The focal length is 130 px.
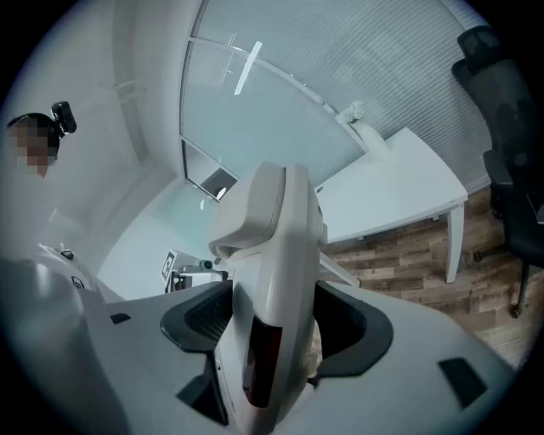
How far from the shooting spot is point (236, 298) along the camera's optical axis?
0.332 ft

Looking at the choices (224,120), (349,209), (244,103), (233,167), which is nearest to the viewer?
(349,209)

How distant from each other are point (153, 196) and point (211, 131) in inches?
61.12

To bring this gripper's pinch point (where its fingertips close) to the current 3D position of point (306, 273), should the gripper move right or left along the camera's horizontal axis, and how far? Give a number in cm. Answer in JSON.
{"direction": "right", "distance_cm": 2.9}

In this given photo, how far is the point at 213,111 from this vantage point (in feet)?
2.74

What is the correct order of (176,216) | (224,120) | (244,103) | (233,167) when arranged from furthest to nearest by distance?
(176,216) → (233,167) → (224,120) → (244,103)

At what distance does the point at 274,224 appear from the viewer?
83mm

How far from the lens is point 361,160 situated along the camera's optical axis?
0.62 metres

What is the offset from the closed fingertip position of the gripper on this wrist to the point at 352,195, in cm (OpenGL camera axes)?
(37.7, 15.5, -42.9)

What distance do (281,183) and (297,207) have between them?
0.94 inches

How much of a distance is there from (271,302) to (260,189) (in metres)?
0.07

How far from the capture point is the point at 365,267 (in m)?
0.94

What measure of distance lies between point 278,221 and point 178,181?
2.49 metres

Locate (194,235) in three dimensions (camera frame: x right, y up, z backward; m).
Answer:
(-1.159, -0.266, -1.723)

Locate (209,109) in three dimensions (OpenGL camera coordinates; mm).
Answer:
(-531, 919, -826)

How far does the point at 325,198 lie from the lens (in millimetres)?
759

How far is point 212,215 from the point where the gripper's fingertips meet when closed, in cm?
207.4

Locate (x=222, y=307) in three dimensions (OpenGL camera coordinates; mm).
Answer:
(-41, -73, -88)

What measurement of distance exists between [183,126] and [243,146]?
0.82 metres

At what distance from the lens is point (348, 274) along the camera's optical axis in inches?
33.44

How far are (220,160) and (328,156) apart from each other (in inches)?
41.46

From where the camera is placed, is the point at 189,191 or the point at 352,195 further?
the point at 189,191

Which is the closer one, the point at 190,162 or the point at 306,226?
the point at 306,226

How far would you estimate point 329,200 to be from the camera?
2.314 feet

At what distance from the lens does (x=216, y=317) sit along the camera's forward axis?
0.257ft

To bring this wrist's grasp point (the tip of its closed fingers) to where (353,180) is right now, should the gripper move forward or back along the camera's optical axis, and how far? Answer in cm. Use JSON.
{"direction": "forward", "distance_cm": 49.1}

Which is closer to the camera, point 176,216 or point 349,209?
point 349,209
